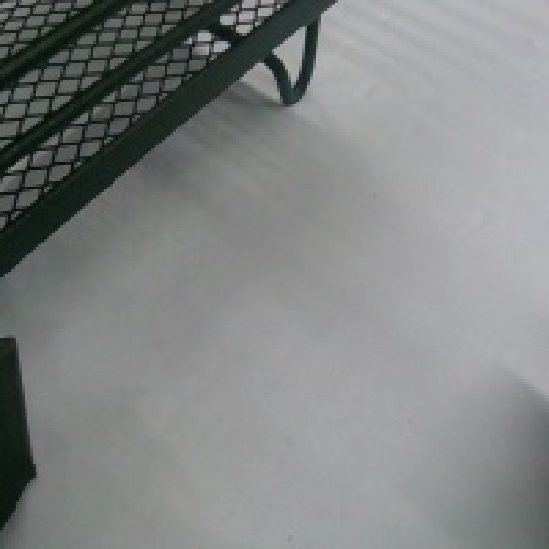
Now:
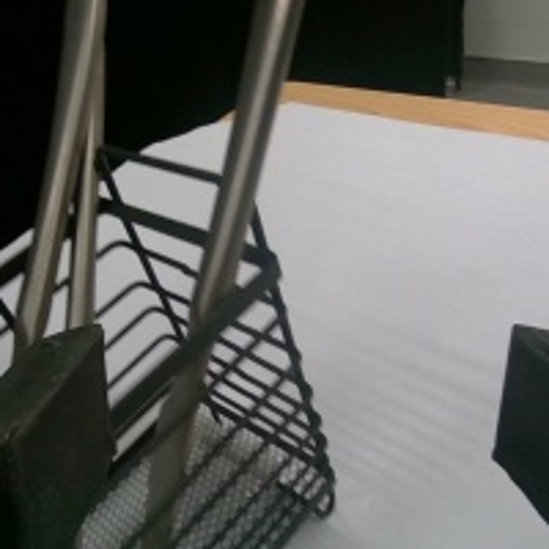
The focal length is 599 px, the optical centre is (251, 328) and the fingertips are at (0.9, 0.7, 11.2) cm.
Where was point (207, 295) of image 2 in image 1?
out of view
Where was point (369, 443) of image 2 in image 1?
[365, 13]
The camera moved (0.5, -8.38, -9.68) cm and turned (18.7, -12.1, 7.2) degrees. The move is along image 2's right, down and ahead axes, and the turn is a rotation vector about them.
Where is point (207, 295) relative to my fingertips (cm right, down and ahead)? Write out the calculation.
Match in image 1: out of view, so can't triangulate
Depth ≈ 14.8 cm
Right of the camera = (x - centre x) · depth / focal length = (207 - 251) · 14.8 / 599 = -1.1 cm
Down from the camera = (y - centre y) · depth / focal length = (295 - 328) · 14.8 / 599 = -0.8 cm
From the fingertips = (right, down, depth) - fingertips = (-1.1, -0.8, 14.8) - (0.9, 0.7, 11.2) = (-2.0, -1.5, 3.6) cm
Would closing now pinch that exact spot? no
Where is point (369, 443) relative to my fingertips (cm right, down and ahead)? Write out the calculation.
Match in image 1: (365, 13)
Lens distortion: small
Corrected for the turn = (365, 13) rotated by (-18.7, 12.1, -7.2) degrees = (456, 204)
Disparity in y = 204 - 443 = -239 px
Pixels from centre = 204 - 328 = -124 px
Depth = (focal length · move down - pixels from centre · move ahead) / disparity = (599 · (-8.38) - (-124) · (-9.68)) / (-239) = (-5019.62 - 1200.32) / (-239) = -6219.94 / (-239) = 26.0 cm
Right of the camera = (x - centre x) · depth / focal length = (369 - 251) · 26.0 / 599 = 5.1 cm
Down from the camera = (y - centre y) · depth / focal length = (443 - 328) · 26.0 / 599 = 5.0 cm
From the fingertips = (right, down, depth) - fingertips = (5.1, 5.0, 26.0) - (0.9, 0.7, 11.2) = (4.2, 4.3, 14.8) cm
Would closing now pinch that exact spot? no
